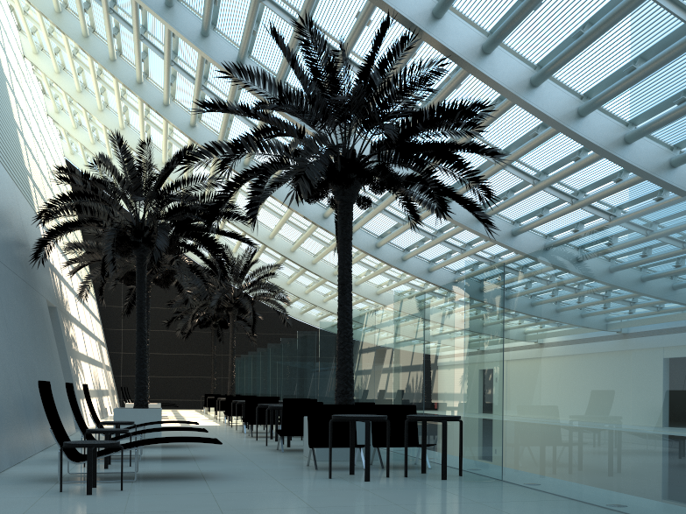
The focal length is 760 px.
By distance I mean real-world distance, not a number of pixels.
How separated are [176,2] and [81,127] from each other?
19.6 m

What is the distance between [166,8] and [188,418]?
14635mm

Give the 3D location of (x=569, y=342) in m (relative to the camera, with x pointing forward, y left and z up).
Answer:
(7.70, -2.30, -0.87)

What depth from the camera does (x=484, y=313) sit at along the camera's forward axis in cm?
918

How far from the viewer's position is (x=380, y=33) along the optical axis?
466 inches

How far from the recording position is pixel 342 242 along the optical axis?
12.4 meters

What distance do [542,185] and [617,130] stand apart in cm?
287

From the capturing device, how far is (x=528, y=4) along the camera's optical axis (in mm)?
11472

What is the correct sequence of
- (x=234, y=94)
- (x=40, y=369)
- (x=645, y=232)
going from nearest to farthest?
(x=645, y=232), (x=40, y=369), (x=234, y=94)

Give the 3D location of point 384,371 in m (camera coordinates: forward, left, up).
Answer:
(13.95, -0.76, -2.10)

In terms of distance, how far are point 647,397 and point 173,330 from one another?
121 ft

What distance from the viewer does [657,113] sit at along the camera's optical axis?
1296 cm

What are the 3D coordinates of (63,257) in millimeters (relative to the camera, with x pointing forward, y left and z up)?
(26127, 9351, -72)

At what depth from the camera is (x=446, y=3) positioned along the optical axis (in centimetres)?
1239

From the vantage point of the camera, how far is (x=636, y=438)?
644 centimetres

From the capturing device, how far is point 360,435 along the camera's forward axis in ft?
37.5

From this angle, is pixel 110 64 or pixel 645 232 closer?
pixel 645 232

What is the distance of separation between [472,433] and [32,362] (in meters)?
8.92

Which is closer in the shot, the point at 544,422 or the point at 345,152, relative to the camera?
the point at 544,422

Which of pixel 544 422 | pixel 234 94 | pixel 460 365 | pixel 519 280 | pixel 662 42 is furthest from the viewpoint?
pixel 234 94

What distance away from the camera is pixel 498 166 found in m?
16.2

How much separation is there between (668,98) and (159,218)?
11.2m

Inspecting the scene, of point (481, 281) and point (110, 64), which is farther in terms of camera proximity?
point (110, 64)
